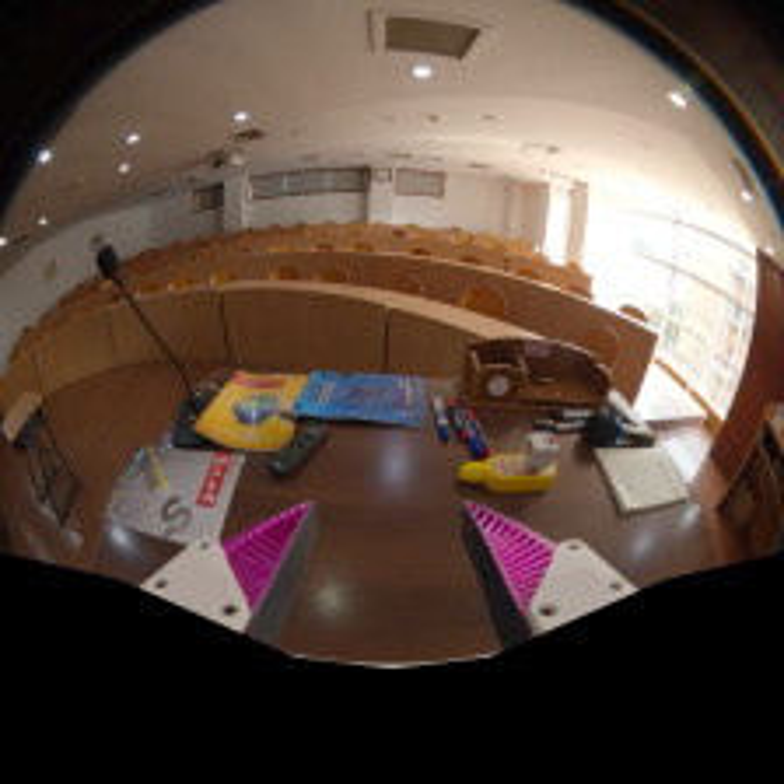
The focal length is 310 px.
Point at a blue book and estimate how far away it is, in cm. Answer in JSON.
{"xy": [358, 397], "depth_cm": 69.4}
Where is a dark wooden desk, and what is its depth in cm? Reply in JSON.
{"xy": [386, 579], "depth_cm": 33.8}
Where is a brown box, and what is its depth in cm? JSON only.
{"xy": [537, 369], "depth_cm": 74.5}
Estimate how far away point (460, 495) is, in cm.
47.0
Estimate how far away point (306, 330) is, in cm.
233.3
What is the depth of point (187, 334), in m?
2.543
